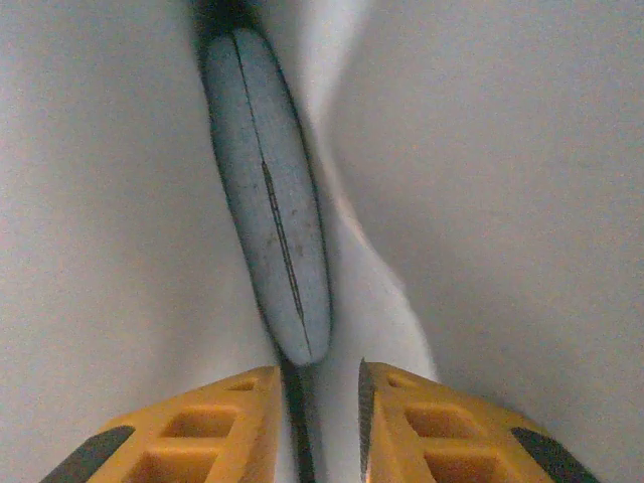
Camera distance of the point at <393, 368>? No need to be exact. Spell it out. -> Nine centimetres
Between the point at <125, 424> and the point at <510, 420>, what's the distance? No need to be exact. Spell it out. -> Six centimetres
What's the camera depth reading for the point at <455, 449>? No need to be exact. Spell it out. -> Six centimetres
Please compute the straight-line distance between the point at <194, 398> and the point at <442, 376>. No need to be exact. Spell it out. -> Five centimetres
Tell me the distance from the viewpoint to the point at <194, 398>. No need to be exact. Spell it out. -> Seven centimetres
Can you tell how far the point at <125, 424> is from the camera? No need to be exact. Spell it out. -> Six centimetres
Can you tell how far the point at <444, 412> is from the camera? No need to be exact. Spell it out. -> Seven centimetres
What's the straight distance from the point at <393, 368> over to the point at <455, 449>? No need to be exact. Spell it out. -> Three centimetres
